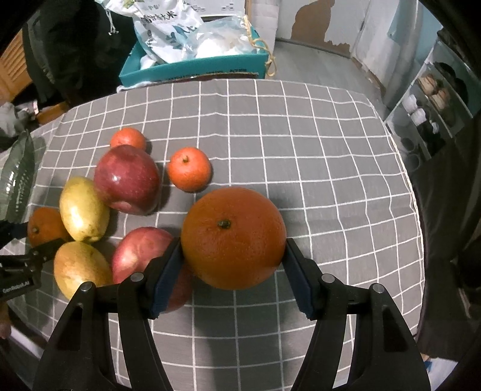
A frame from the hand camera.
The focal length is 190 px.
Suppose a laser rangefinder on the camera measures both. Which reflection returns sooner, the large orange at x=233, y=236 or the apple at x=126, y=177?
The large orange.

Working up from the photo's lower edge, would the apple be met later than the large orange at x=233, y=236?
Yes.

Dragging both straight at the camera, does the large orange at x=233, y=236 reach it after the apple?
No.

When pixel columns are numbered from the left, which object has the smaller column index, the apple or the large orange at x=233, y=236?
The apple.

Working right-to-left across the frame, which of the large orange at x=233, y=236 and the apple gets handled last, the apple or the large orange at x=233, y=236?
The apple.

